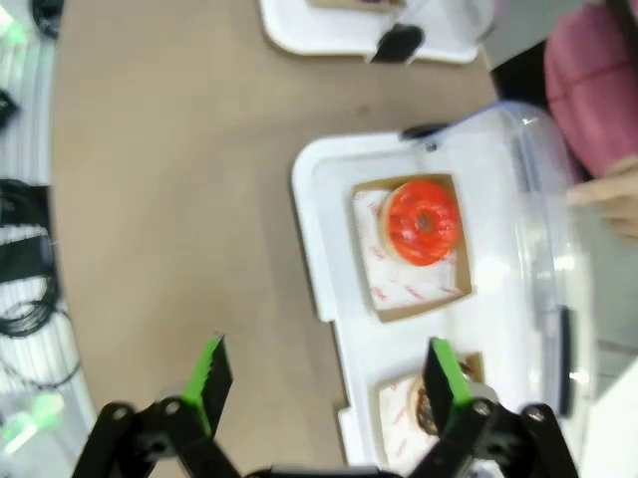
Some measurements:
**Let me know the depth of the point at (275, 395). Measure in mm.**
355 mm.

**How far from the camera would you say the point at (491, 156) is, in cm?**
44.9 cm.

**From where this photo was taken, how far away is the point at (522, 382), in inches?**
17.8 in.

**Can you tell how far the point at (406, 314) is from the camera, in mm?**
373 mm.

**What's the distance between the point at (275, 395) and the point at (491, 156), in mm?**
410 mm.

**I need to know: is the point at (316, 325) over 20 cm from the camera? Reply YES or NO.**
YES.

